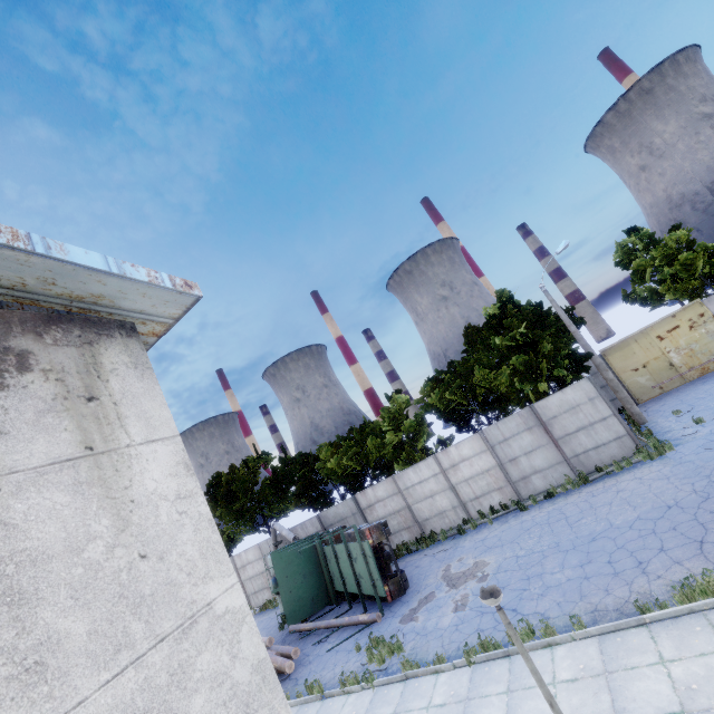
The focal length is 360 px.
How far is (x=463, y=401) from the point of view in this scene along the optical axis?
21.3 meters

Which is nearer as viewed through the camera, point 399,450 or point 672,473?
point 672,473

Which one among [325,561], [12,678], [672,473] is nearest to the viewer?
[12,678]

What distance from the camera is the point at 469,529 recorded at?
17.5 metres

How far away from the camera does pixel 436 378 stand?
909 inches

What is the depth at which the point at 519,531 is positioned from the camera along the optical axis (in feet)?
47.0

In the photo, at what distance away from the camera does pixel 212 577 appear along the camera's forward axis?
114 inches

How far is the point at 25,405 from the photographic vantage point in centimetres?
253

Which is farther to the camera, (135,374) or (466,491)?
(466,491)

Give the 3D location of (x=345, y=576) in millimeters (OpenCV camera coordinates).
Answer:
(-530, 9921, 16156)

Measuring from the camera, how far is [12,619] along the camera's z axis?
1950mm

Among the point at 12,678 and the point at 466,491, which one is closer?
the point at 12,678

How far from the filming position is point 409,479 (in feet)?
64.4

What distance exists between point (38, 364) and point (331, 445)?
23168mm

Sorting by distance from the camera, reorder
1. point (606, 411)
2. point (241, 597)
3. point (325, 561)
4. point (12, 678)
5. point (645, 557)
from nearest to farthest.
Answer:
1. point (12, 678)
2. point (241, 597)
3. point (645, 557)
4. point (606, 411)
5. point (325, 561)

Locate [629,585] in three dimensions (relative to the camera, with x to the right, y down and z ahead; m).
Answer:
(6.50, 5.44, 8.51)

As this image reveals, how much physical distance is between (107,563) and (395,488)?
1903cm

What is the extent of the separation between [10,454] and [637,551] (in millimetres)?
12878

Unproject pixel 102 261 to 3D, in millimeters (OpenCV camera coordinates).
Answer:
(-2130, -797, 2982)

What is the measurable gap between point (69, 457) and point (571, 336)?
24.9 meters

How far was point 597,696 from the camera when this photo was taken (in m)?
6.41

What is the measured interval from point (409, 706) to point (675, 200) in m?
102

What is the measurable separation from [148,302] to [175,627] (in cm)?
274
